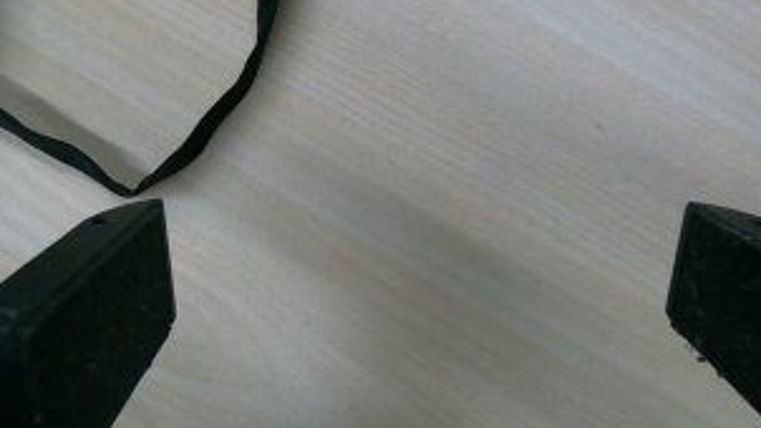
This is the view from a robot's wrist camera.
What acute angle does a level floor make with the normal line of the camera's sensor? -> 87 degrees.
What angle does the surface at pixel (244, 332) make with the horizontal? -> 0 degrees.
